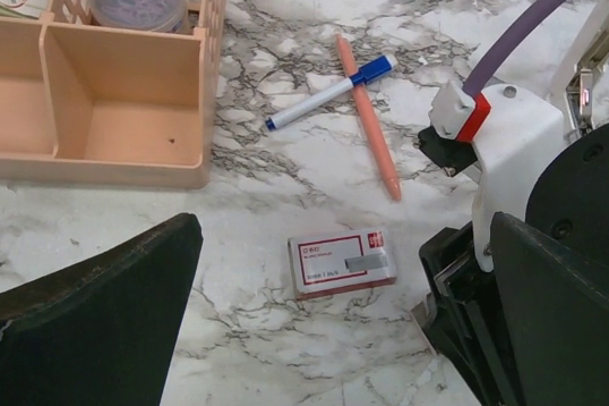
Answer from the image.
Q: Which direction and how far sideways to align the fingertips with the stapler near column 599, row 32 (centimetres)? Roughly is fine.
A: right by 18
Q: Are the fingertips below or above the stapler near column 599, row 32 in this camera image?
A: below
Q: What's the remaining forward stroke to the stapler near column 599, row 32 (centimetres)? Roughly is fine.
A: 21
